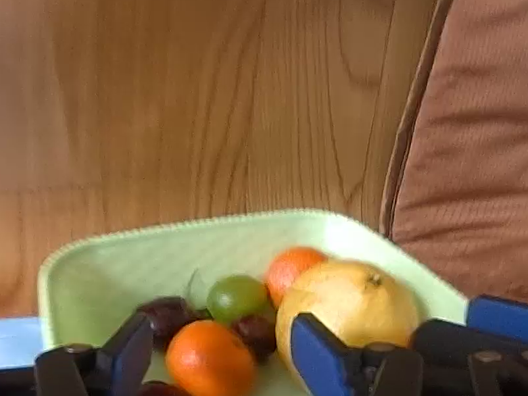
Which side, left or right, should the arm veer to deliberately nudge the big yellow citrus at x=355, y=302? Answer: Right.
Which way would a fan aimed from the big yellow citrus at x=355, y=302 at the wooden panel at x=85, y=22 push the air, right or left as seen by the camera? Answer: Left.
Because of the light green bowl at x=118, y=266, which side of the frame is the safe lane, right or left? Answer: Right.
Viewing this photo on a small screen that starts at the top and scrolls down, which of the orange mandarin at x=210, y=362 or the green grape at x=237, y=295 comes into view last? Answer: The orange mandarin.
